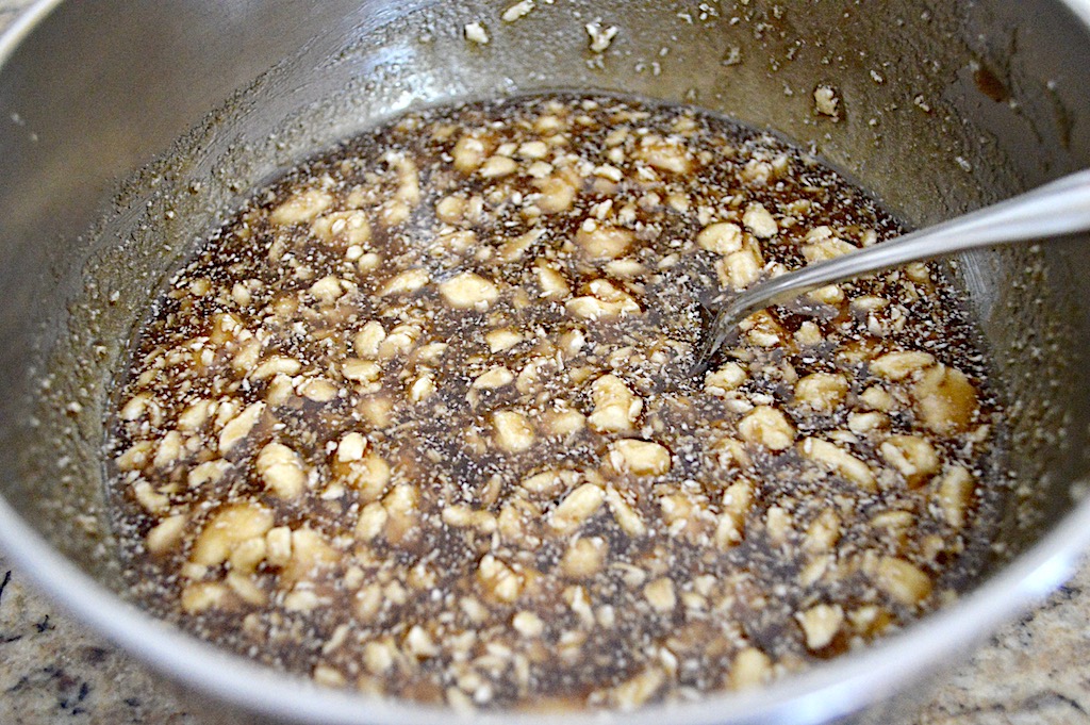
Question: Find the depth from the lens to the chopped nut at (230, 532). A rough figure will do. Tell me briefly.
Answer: Somewhere near 26 centimeters.

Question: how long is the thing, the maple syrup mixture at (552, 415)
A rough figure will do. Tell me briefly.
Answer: Approximately 17 centimeters.

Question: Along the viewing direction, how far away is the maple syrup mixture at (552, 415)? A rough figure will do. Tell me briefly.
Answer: Roughly 27 centimeters.

